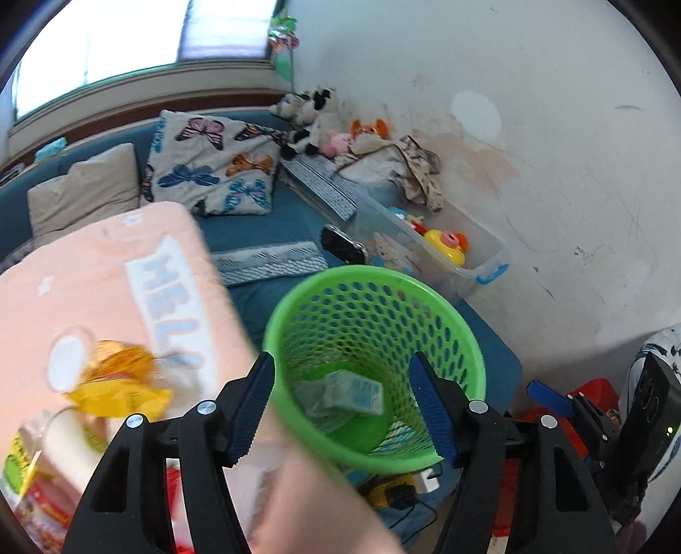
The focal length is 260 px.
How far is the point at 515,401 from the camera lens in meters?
0.801

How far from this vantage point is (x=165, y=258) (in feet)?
1.068

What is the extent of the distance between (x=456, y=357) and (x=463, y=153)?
28.27 inches

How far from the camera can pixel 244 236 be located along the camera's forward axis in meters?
0.885

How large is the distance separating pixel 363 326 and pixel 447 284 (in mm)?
313

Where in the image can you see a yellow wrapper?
(119, 384)

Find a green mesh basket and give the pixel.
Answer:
(375, 273)

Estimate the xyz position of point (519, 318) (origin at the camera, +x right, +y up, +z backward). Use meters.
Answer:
(0.614, -0.101, -0.736)

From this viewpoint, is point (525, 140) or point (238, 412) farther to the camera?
point (525, 140)

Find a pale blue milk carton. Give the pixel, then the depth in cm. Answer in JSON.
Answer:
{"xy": [353, 390], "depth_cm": 42.9}

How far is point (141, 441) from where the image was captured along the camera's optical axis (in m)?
0.048

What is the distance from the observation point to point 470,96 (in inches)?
23.74

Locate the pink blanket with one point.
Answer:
(85, 277)

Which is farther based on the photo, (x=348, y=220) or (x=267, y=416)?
(x=348, y=220)

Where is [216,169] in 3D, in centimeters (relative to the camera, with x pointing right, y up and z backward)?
(-50.4, 49.1, -90.8)

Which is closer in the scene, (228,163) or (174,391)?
(174,391)

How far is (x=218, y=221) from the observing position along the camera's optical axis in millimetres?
913

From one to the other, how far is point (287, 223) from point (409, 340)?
739mm

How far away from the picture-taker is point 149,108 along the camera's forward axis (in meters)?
0.824

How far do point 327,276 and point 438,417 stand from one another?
27.9 cm

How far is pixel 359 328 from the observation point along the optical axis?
1.467 ft
